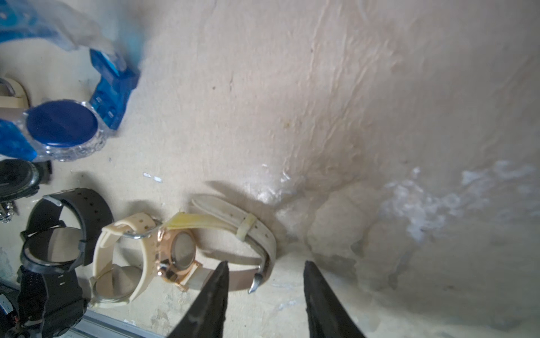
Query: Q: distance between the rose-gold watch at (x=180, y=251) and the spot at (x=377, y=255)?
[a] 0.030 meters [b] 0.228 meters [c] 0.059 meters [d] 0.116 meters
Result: [d] 0.116 meters
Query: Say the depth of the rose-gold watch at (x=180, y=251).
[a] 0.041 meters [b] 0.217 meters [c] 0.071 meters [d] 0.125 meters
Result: [d] 0.125 meters
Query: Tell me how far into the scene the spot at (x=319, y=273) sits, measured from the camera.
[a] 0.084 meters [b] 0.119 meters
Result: [a] 0.084 meters
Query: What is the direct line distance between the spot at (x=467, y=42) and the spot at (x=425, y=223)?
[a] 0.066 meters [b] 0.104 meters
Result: [a] 0.066 meters
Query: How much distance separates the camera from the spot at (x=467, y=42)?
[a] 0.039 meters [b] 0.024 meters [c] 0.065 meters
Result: [c] 0.065 meters
